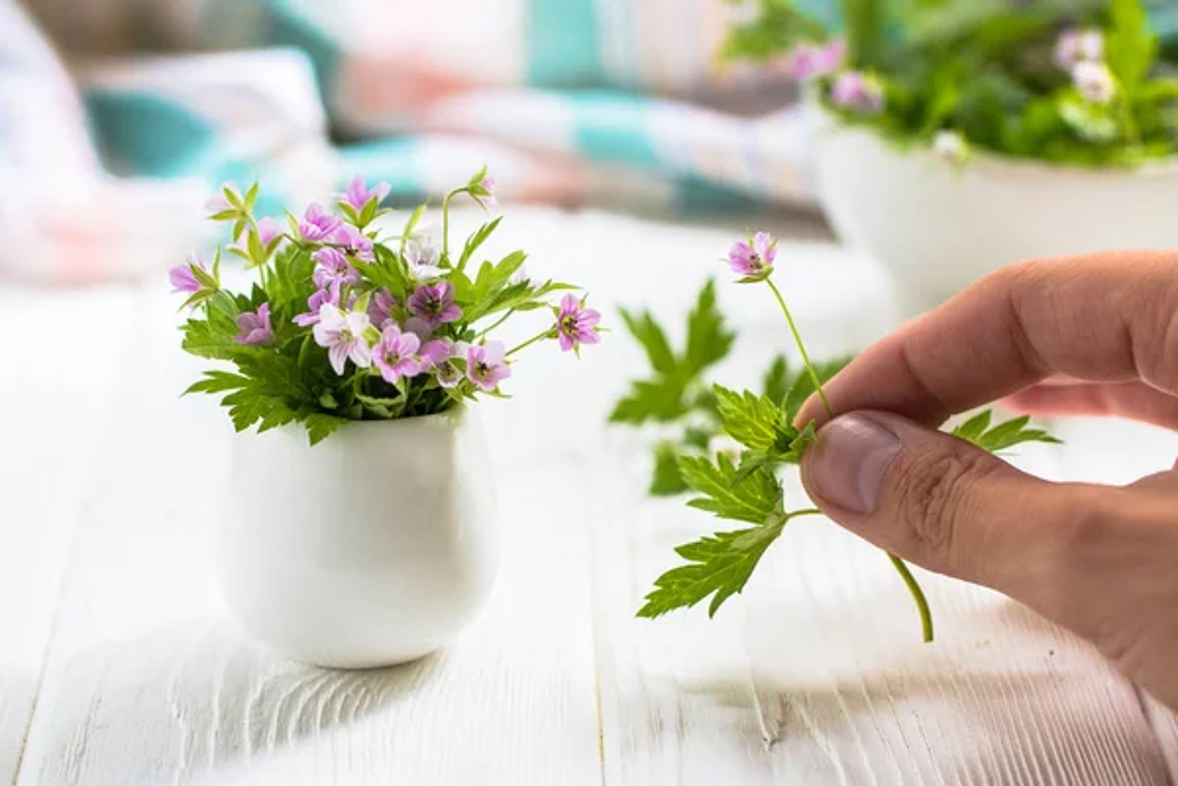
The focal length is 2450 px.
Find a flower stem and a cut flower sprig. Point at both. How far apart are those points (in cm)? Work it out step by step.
Flower stem: at (829, 409), depth ≈ 52.8 cm
Cut flower sprig: at (756, 441), depth ≈ 51.6 cm
Difference in the image plane ≈ 1.8 cm
Depth difference = 52.8 - 51.6 = 1.2 cm
Distance = √(difference in the image plane² + depth difference²) = √(1.8² + 1.2²) = 2.2 cm
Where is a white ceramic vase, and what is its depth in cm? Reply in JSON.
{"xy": [360, 539], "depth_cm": 49.9}
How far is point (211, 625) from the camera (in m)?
0.549
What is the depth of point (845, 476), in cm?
50.1
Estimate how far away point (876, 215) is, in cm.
70.3
